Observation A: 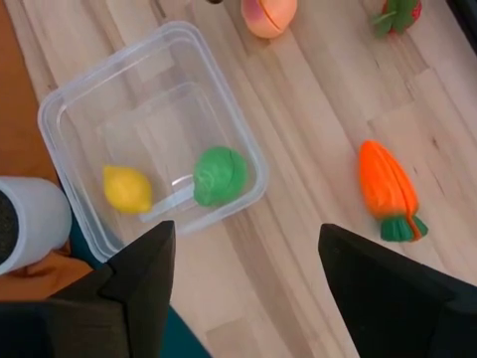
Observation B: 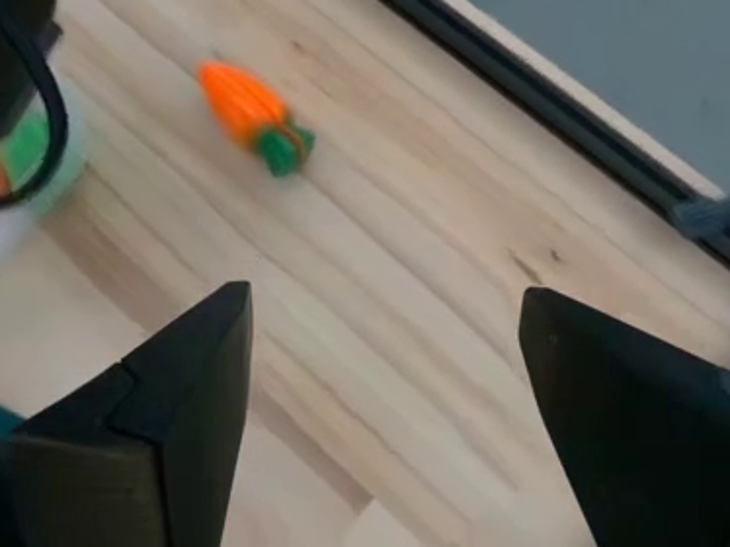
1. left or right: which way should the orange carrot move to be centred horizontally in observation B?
right
